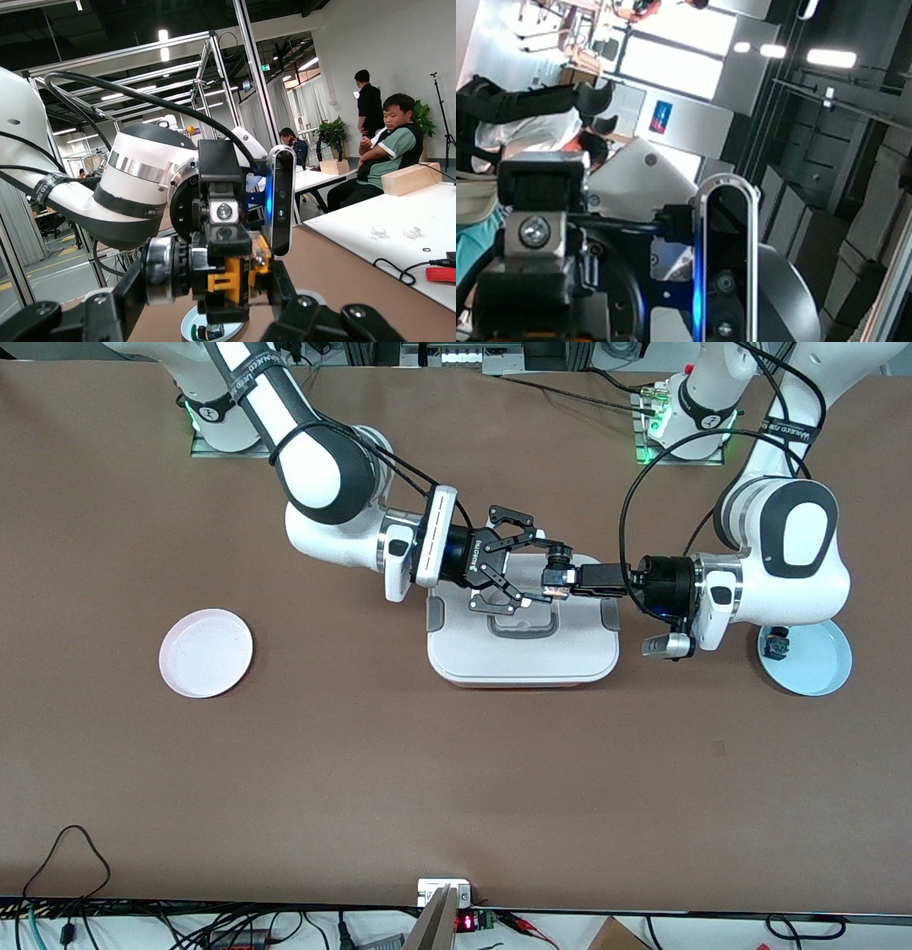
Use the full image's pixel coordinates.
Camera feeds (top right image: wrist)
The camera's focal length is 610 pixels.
Work out how far the point at [499, 270] is from the camera's viewpoint.
0.17 m
Range to the point at [663, 284]?
0.33 m
Not the pixel distance, the real one: how far is the point at [573, 234] from the point at [480, 196]?
1.87 m
From the viewpoint of this shot, is the point at [735, 328] under 0.2 m away?
no
Compute the depth of the point at [573, 234] in camera coordinates.
0.19 m
Give the depth of the point at [878, 331] relative to the camera.
1.51 m
Tell me how far into the scene the point at [480, 196] sits, measured from the camera.
1.95 m
Along the viewing direction, how far away is the point at [704, 279]?
0.32 m
